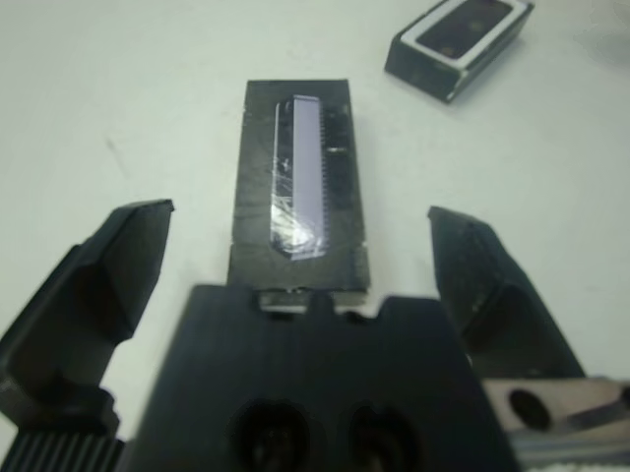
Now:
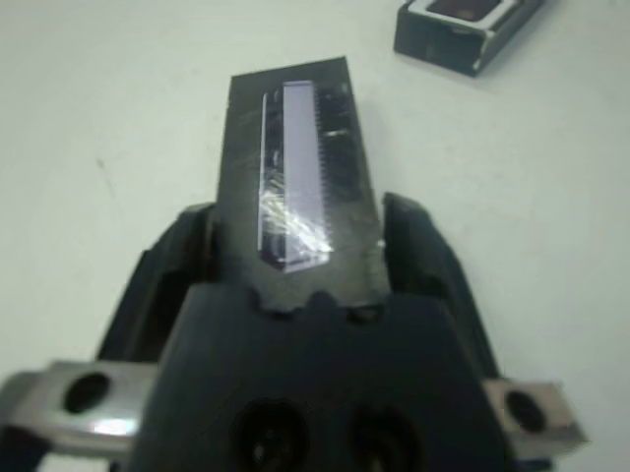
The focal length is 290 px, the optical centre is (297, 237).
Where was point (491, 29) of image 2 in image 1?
[466, 68]
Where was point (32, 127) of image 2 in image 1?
[31, 99]
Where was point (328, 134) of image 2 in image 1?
[330, 149]
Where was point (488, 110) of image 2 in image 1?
[456, 135]
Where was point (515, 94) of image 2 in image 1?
[477, 124]
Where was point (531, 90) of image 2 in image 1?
[490, 122]
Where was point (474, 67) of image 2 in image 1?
[449, 97]
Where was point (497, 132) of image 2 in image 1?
[461, 155]
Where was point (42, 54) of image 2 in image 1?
[33, 20]
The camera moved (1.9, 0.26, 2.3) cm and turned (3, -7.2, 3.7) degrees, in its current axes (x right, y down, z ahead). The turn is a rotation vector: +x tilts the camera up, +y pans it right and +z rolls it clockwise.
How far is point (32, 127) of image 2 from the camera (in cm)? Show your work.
In image 1: (31, 99)
Lens distortion: too large to triangulate
Depth ≈ 18.6 cm
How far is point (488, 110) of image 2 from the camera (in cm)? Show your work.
In image 1: (456, 135)
Lens distortion: small
Without the rotation = (456, 135) rotated by (-3, 7.2, -3.7) degrees = (496, 133)
Parallax in y = 133 − 110 = 23 px
Pixels from centre = 133 − 237 = -104 px
Depth = (focal length × move down − pixels from centre × move ahead) ÷ parallax = (290 × 0.26 − (-104) × 2.3) ÷ 23 = (75.4 − (-239.2)) ÷ 23 = 314.6 ÷ 23 = 13.7 cm
